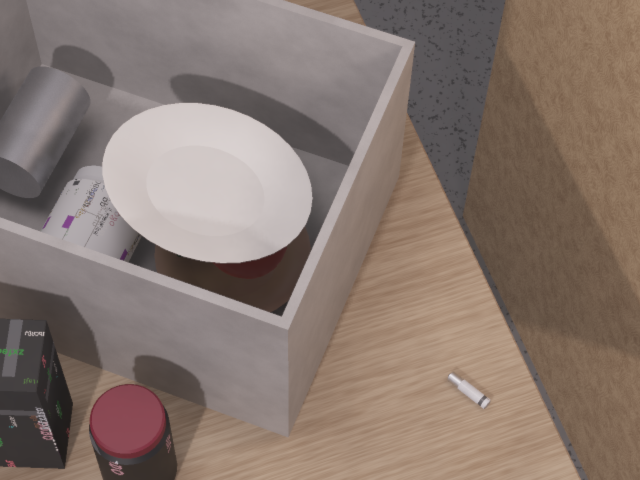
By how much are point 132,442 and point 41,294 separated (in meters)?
0.16

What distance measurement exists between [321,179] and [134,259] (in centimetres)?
20.3

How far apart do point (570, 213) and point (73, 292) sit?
82.6 cm

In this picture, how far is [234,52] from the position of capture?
138.3 centimetres

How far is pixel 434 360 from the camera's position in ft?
4.51

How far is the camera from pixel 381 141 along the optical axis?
128.5 centimetres

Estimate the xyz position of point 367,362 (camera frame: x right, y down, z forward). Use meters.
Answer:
(0.044, 0.114, 1.371)

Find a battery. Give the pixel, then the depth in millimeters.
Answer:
(468,390), 1348 millimeters

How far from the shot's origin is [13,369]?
1.18 metres

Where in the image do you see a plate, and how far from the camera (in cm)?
(207, 182), 131.4 cm

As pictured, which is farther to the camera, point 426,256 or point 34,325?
point 426,256

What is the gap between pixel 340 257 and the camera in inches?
50.29

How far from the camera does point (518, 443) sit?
1334 millimetres

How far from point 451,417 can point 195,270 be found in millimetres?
281

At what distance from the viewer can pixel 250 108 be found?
145.3cm

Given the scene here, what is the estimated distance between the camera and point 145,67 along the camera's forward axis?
1.46 meters

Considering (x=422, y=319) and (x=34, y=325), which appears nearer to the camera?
(x=34, y=325)

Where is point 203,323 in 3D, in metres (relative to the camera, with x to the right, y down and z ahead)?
(-0.094, 0.068, 1.191)

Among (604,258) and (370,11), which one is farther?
(370,11)
